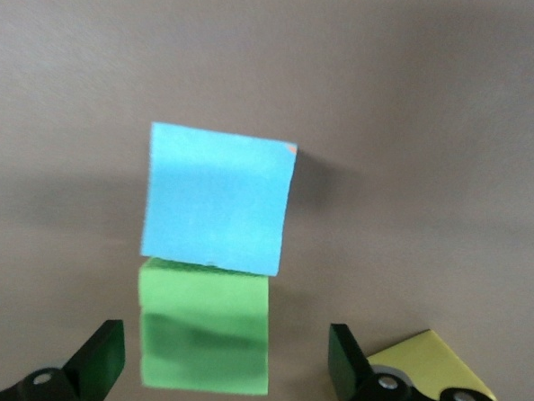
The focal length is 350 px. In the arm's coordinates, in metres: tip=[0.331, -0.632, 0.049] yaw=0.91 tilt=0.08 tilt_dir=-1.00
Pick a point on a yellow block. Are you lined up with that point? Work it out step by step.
Yellow block: pixel (435, 369)
Spot straight below the gripper: (227, 340)
Error right in the image ≈ 0.109 m
Error up in the image ≈ -0.028 m
Image right, in the arm's axes = (cos(yaw), sin(yaw)) = (cos(0.91), sin(0.91)) = (0.614, 0.790)
Image up, in the arm's axes = (-sin(yaw), cos(yaw)) = (-0.790, 0.614)
Move = error right * image right + error up * image up = 0.109 * (0.614, 0.790) + (-0.028) * (-0.790, 0.614) = (0.089, 0.069) m
Target = tip + move = (0.331, -0.632) + (0.089, 0.069) = (0.420, -0.563) m
Length of the move = sqrt(0.089^2 + 0.069^2) = 0.113 m
Lined up (within 0.02 m)? 0.113 >= 0.02, so no
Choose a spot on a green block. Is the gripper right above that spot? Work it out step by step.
Green block: pixel (205, 313)
Spot straight below the gripper: (227, 340)
Error right in the image ≈ -0.008 m
Error up in the image ≈ 0.019 m
Image right, in the arm's axes = (cos(yaw), sin(yaw)) = (cos(0.91), sin(0.91)) = (0.614, 0.790)
Image up, in the arm's axes = (-sin(yaw), cos(yaw)) = (-0.790, 0.614)
Move = error right * image right + error up * image up = -0.008 * (0.614, 0.790) + 0.019 * (-0.790, 0.614) = (-0.020, 0.005) m
Target = tip + move = (0.331, -0.632) + (-0.020, 0.005) = (0.311, -0.627) m
Length of the move = sqrt((-0.020)^2 + 0.005^2) = 0.021 m
Lined up (within 0.02 m)? 0.021 >= 0.02, so no
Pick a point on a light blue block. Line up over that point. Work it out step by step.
Light blue block: pixel (219, 187)
Spot straight below the gripper: (227, 340)
Error right in the image ≈ -0.001 m
Error up in the image ≈ 0.074 m
Image right, in the arm's axes = (cos(yaw), sin(yaw)) = (cos(0.91), sin(0.91)) = (0.614, 0.790)
Image up, in the arm's axes = (-sin(yaw), cos(yaw)) = (-0.790, 0.614)
Move = error right * image right + error up * image up = -0.001 * (0.614, 0.790) + 0.074 * (-0.790, 0.614) = (-0.059, 0.045) m
Target = tip + move = (0.331, -0.632) + (-0.059, 0.045) = (0.272, -0.587) m
Length of the move = sqrt((-0.059)^2 + 0.045^2) = 0.074 m
Lined up already (within 0.02 m)? 0.074 >= 0.02, so no
